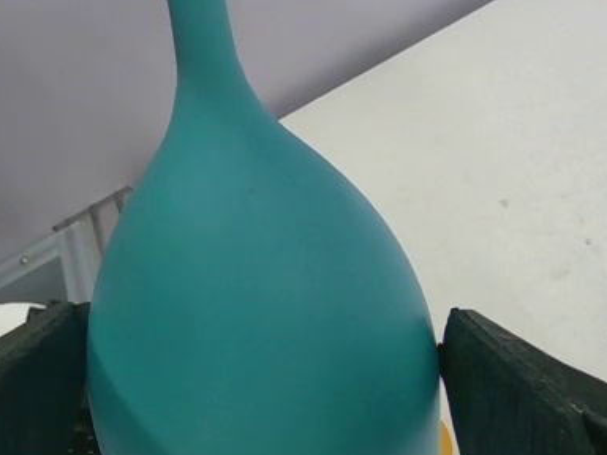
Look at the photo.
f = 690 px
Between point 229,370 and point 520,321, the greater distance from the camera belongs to point 520,321.
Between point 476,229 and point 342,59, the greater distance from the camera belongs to point 342,59.
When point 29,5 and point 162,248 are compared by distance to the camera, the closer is point 162,248.
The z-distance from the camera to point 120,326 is 0.116 meters.
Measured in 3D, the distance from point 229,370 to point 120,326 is 0.021 meters.
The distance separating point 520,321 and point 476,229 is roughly 0.088 meters.
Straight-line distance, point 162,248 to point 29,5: 0.515 meters.
